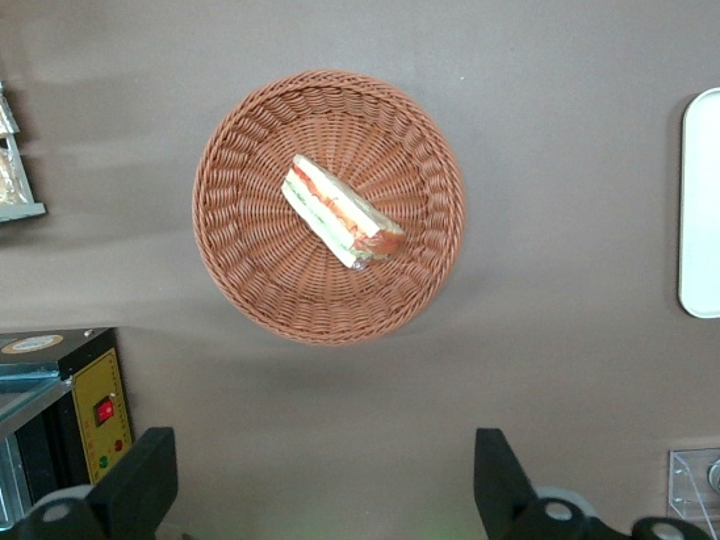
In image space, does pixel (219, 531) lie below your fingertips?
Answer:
yes
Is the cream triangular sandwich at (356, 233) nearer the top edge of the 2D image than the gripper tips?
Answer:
yes
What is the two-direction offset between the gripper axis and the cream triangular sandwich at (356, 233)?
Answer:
0.4 centimetres to the right and 3.6 centimetres up
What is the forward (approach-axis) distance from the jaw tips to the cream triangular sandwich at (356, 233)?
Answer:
33.2 centimetres
